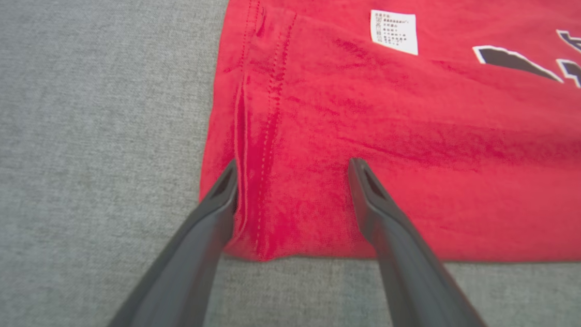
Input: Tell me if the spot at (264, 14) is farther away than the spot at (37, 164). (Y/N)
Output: Y
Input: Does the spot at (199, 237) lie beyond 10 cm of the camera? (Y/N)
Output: N
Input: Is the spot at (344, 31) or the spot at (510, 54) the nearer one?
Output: spot at (344, 31)
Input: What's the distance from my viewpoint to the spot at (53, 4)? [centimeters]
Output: 13.7
